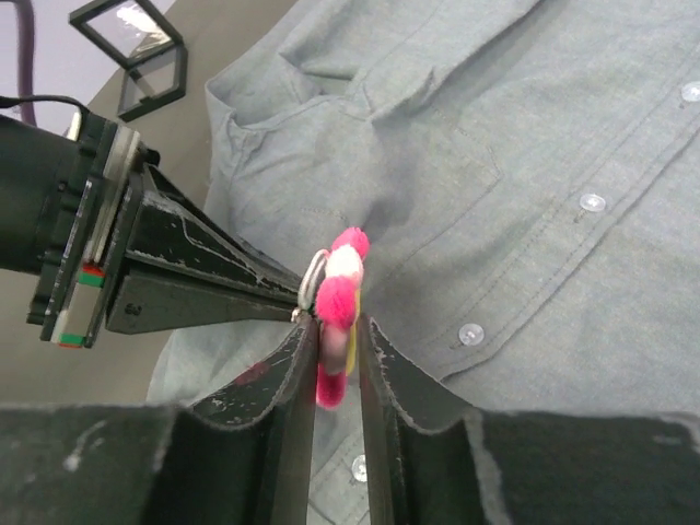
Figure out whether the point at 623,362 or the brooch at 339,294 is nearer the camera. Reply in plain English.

That would be the brooch at 339,294.

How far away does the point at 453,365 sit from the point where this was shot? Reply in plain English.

Around 21 centimetres.

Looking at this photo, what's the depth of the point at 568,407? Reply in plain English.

That's 18 centimetres.

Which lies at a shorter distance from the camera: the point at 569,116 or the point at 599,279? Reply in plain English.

Should be the point at 599,279.

